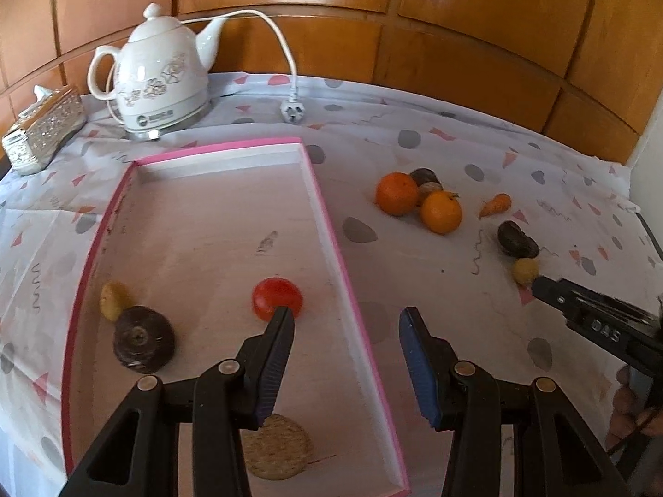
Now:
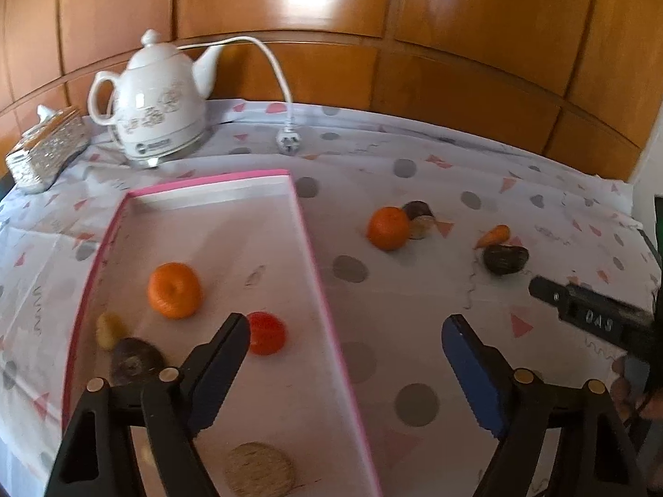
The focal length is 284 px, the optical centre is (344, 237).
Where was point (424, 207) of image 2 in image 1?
[430, 175]
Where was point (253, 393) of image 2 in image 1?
hidden
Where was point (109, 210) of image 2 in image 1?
[111, 181]
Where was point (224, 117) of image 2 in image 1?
[226, 90]
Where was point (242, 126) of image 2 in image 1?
[244, 98]
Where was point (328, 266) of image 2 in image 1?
[339, 231]
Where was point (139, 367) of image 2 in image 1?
[145, 337]
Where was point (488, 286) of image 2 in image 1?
[493, 254]
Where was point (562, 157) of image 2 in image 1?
[561, 137]
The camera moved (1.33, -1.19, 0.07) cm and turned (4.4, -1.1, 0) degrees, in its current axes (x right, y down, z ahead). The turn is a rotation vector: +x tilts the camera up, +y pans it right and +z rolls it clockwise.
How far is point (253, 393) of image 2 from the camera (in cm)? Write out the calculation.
Match in image 1: hidden, so can't triangulate
Depth by eye: about 15.0 cm
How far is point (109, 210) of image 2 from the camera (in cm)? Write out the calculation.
Match in image 1: (111, 181)
Lens distortion: too large to triangulate
Depth by eye: about 25.0 cm
